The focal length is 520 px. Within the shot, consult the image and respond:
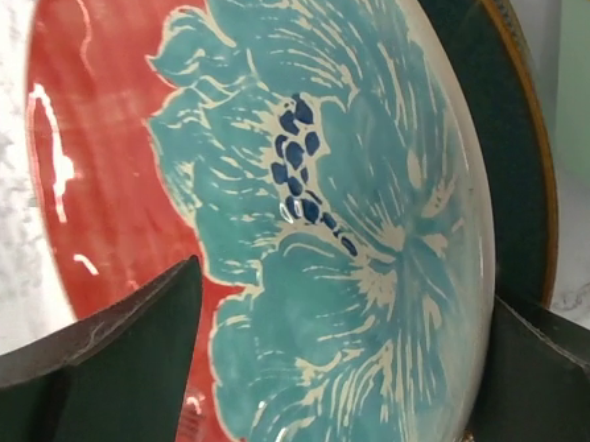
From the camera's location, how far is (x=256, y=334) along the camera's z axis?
0.192 metres

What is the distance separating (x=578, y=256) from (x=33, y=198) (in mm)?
326

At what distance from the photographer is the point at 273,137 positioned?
17.2 centimetres

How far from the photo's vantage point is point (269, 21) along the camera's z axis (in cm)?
15.5

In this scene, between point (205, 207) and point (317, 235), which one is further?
point (205, 207)

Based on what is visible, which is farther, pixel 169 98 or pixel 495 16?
pixel 169 98

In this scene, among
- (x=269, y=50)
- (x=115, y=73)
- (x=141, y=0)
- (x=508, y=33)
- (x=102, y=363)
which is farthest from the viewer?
(x=115, y=73)

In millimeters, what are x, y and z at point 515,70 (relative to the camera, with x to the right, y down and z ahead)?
(49, -34, 111)

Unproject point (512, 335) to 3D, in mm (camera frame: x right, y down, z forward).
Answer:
(40, 21, 94)

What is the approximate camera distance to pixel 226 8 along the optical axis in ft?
0.541

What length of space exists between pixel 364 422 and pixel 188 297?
6.5cm

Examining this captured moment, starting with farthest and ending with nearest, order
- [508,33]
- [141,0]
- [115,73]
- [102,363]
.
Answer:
[115,73] > [141,0] > [508,33] > [102,363]

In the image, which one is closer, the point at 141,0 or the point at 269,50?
the point at 269,50

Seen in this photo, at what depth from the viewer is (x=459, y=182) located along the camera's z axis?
10.8 cm

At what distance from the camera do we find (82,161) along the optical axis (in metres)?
0.226

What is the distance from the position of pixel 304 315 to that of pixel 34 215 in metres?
0.254

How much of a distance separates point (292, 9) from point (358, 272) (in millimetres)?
79

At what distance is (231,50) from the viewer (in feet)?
0.564

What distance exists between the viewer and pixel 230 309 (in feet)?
0.653

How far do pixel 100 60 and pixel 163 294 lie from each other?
12.8 centimetres

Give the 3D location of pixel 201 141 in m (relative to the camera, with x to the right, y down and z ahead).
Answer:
(-0.035, -0.030, 0.194)

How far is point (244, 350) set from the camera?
195 mm

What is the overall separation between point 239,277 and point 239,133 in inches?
2.10
